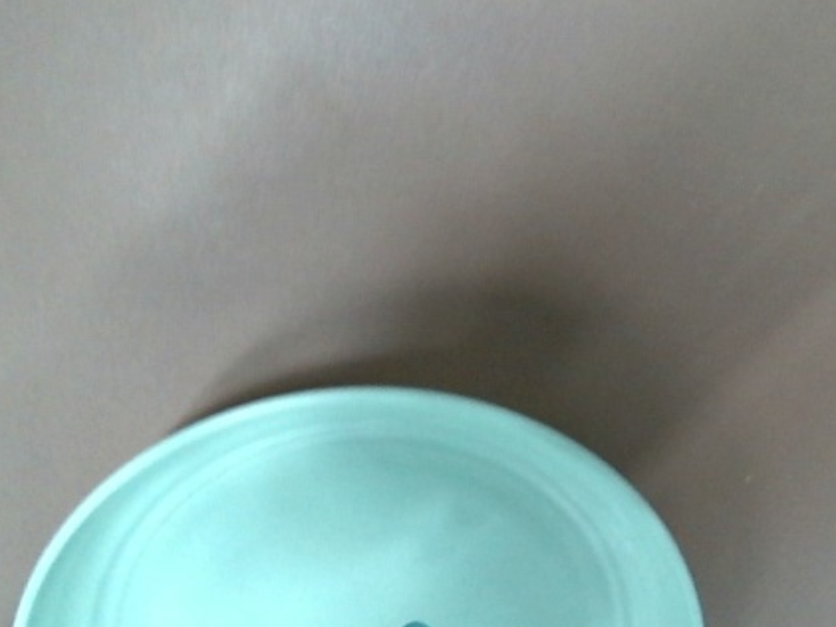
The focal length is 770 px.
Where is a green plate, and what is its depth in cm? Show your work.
Position in the image: (292, 526)
Edges: (20, 603), (689, 573)
Apparent size = sqrt((689 - 20)**2 + (603 - 573)**2) = 670 px
Physical size ~ 17.8 cm
Depth = focal length * physical size / apparent size = 770 * 17.8 / 670 = 20.5 cm
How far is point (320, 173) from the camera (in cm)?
19.6
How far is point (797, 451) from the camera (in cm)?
24.0
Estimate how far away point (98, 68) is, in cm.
18.2
